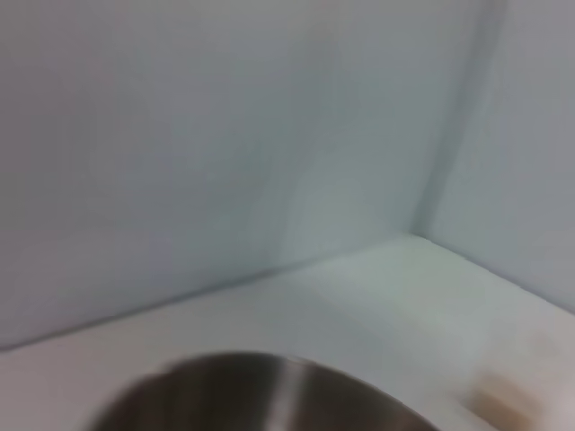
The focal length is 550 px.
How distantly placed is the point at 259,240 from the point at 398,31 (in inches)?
12.48

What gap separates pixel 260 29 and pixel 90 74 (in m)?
0.18

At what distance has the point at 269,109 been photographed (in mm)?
596

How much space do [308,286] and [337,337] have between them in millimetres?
110

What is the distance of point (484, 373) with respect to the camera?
1.763 ft

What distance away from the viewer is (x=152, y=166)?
20.53 inches

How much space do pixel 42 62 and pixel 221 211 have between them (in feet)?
0.80

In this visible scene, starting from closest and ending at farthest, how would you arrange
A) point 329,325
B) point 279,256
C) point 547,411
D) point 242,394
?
1. point 242,394
2. point 547,411
3. point 329,325
4. point 279,256

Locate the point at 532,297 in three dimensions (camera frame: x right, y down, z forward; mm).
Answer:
(341, 109, 752)

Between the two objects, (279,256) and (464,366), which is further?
(279,256)

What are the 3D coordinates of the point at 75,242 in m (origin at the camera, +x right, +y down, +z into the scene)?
(-0.186, 0.023, 0.500)

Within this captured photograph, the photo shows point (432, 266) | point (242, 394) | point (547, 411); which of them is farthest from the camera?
point (432, 266)

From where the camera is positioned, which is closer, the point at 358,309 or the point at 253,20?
the point at 253,20

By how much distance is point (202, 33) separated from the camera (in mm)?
504

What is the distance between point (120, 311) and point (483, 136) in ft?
1.84

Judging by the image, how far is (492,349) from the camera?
1.943 feet

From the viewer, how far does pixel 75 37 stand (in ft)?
1.43

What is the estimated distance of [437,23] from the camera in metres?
0.76

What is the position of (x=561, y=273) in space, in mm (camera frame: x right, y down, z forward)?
(397, 79, 786)

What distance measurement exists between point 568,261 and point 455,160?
0.21 meters

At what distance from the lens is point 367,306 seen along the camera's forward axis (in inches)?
25.08

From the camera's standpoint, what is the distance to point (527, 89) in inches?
29.75
